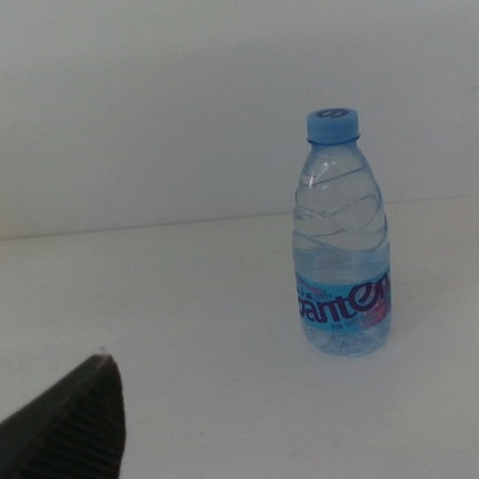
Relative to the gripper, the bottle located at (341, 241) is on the right.
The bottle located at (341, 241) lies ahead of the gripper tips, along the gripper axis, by 24.9 centimetres.
